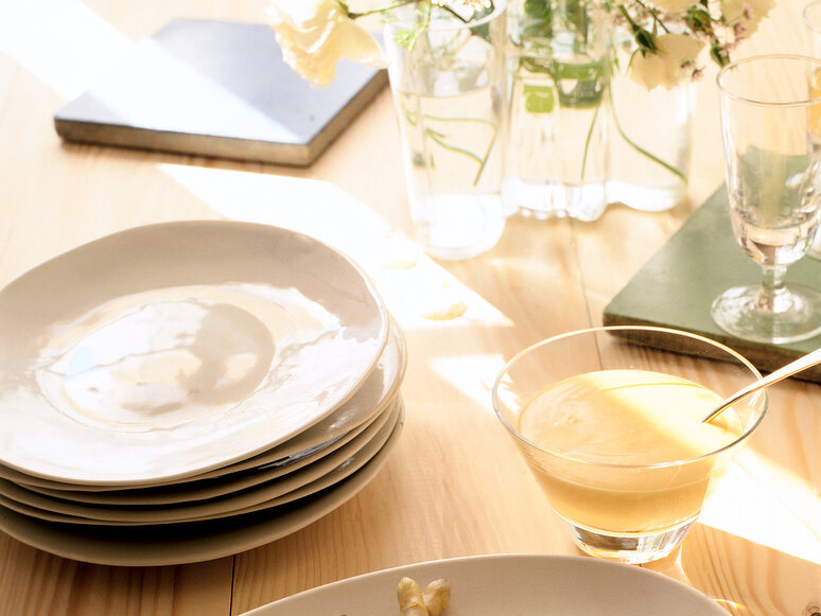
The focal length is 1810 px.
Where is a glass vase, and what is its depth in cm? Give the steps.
Pixel: (451, 126)
Endpoints: (439, 10), (463, 257)
Apparent size = sqrt((463 - 439)^2 + (257 - 10)^2) = 248 px
True size ≈ 13.7 cm
Distance = focal length * true size / apparent size = 1810 * 13.7 / 248 = 100.0 cm
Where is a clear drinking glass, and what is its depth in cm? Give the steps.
Pixel: (775, 187)
Endpoints: (770, 342), (782, 56)
Apparent size = sqrt((782 - 770)^2 + (342 - 56)^2) = 286 px
True size ≈ 14.2 cm
Distance = focal length * true size / apparent size = 1810 * 14.2 / 286 = 89.9 cm
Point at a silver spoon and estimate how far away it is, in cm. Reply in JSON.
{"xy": [808, 362], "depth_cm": 79.7}
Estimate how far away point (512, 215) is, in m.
1.090
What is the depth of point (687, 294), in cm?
97.1
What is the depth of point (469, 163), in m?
1.018
